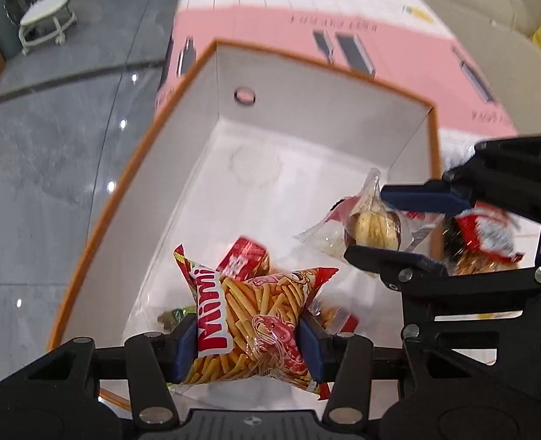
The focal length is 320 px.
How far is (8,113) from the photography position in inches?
33.02

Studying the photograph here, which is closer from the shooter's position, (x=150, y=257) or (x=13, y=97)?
(x=150, y=257)

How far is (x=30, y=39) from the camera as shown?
3.201 ft

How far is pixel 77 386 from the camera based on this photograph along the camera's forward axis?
60mm

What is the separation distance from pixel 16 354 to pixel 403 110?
874 mm

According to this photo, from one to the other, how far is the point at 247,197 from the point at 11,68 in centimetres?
142.6

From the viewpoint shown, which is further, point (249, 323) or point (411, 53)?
point (411, 53)

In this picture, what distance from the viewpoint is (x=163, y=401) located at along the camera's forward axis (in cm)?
6.1

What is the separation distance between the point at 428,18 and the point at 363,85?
0.548 m

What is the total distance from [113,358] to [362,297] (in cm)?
24.4

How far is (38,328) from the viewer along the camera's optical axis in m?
0.575

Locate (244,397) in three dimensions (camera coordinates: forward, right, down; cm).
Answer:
(23.5, -2.0, 14.5)

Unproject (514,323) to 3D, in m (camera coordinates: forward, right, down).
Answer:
(0.081, 0.082, 0.032)

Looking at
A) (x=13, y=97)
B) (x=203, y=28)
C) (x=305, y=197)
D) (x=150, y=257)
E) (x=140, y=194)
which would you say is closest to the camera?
(x=140, y=194)

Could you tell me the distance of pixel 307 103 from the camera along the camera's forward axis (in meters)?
0.304

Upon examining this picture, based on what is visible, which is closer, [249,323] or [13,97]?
[249,323]

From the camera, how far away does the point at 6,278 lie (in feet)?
2.001

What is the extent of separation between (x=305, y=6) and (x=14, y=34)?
130.0 centimetres

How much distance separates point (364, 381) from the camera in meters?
0.071

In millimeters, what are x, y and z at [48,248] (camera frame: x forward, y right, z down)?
(660, -548, 62)

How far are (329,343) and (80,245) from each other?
2.436 ft

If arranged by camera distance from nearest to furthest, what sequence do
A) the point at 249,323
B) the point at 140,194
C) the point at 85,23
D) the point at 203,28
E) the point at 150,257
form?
the point at 249,323 < the point at 140,194 < the point at 150,257 < the point at 203,28 < the point at 85,23

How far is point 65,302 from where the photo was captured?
5.74 inches
